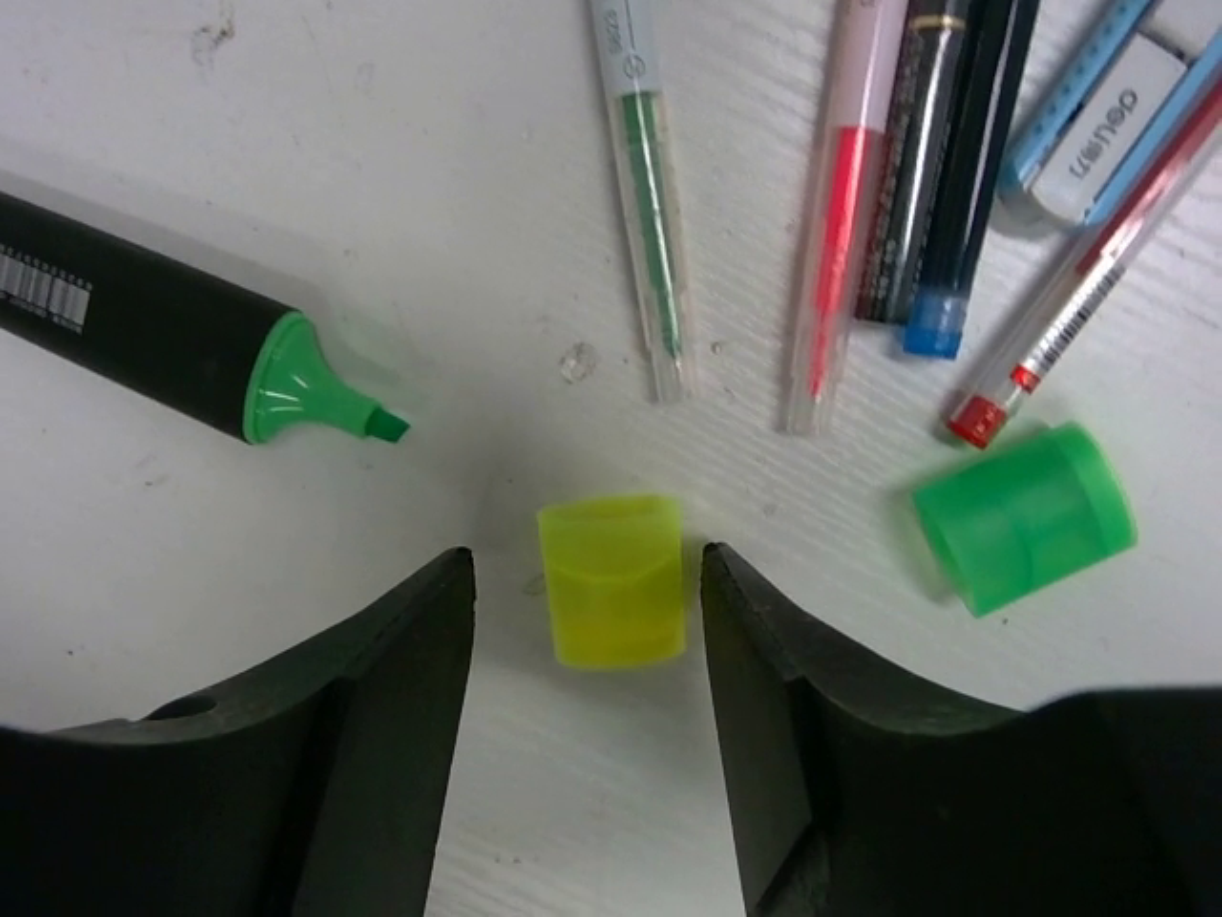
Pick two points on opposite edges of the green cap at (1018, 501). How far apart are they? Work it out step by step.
Physical size ≈ 2.4 cm
Edge pixels: (996, 454), (1054, 579)
Size in pixels = √((1054 - 996)² + (579 - 454)²) = 138 px
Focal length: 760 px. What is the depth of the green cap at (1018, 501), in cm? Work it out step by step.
Distance = focal length · physical size / size in pixels = 760 · 2.4 / 138 = 13.2 cm
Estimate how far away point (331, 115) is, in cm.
13.9
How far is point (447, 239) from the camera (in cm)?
14.2
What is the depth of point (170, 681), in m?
0.169
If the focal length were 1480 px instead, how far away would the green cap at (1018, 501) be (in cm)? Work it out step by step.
Distance = focal length · physical size / size in pixels = 1480 · 2.4 / 138 = 25.7 cm
